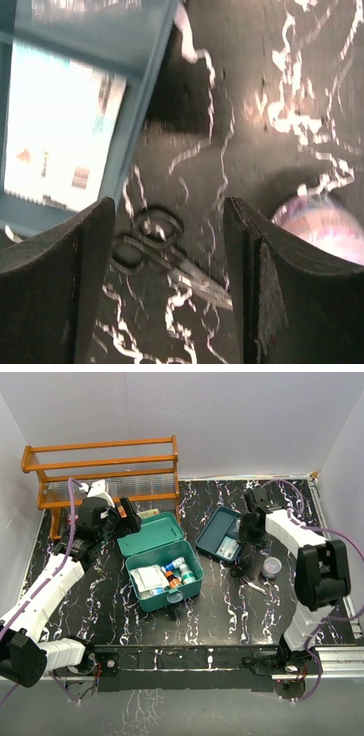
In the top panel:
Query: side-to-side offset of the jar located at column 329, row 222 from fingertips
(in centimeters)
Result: Right: 8.6 centimetres.
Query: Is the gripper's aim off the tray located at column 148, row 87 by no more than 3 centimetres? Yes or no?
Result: Yes.
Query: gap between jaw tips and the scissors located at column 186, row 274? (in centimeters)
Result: 11.0 centimetres.
